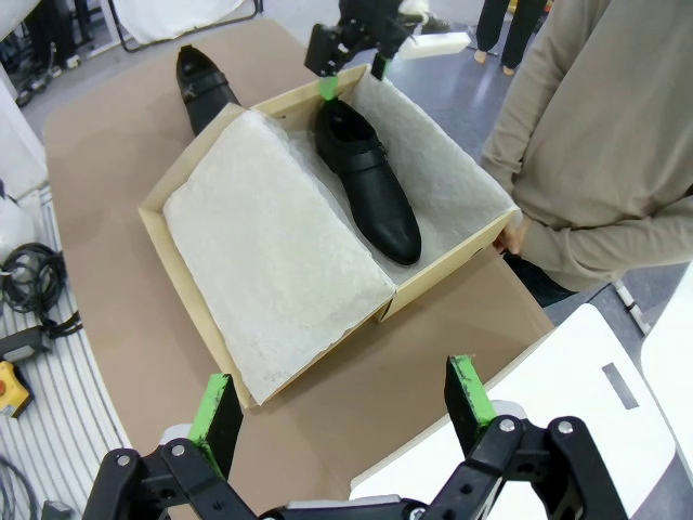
[request] Need the farther of the point at (295, 254) and the point at (669, 268) from the camera.
[reply] The point at (669, 268).
[request] How far back from the lens is the point at (172, 122) in millimeters?
[reply] 651 millimeters.
[request] How far away does the point at (105, 354) sit from the point where this was shot in millimeters?
[reply] 467 millimeters.
[request] Which lies at the greater depth: the point at (114, 228) or the point at (245, 382)?
[reply] The point at (114, 228).
[request] Can you tell if the point at (305, 151) is more than 500 millimeters away from the camera? (yes/no)
[reply] Yes.
